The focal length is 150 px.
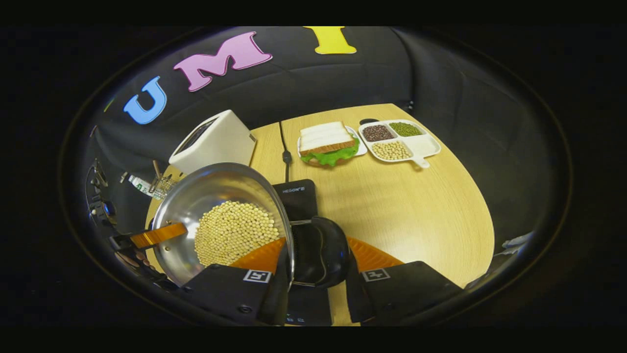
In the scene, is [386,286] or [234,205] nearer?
[386,286]

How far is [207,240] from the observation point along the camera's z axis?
178mm

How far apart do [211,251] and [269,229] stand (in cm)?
11.7

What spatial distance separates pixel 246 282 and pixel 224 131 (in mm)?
307

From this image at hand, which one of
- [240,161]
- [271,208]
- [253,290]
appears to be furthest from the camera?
[240,161]

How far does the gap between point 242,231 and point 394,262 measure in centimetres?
18.7

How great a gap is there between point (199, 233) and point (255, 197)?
0.145 metres

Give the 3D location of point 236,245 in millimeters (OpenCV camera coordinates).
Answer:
(-107, 89, 169)

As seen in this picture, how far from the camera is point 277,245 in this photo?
0.117 metres

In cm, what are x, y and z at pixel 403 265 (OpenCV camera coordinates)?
(5.6, 5.5, 6.5)

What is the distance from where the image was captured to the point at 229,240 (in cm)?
17.4

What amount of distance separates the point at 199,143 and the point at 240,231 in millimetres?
185

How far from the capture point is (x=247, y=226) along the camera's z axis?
18.4cm

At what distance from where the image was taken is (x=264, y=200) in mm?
189

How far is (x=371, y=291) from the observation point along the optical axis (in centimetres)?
4.8

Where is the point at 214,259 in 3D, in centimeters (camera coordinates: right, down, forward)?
(-15.3, 12.3, 15.8)

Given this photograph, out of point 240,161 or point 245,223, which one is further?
point 240,161

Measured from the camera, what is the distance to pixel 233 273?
6.1cm

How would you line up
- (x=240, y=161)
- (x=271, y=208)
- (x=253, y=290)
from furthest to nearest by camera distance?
(x=240, y=161) → (x=271, y=208) → (x=253, y=290)

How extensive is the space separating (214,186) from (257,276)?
0.631 ft

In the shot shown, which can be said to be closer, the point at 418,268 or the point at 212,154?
the point at 418,268

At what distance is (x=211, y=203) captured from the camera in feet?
0.680

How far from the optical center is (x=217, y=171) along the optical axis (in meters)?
0.178
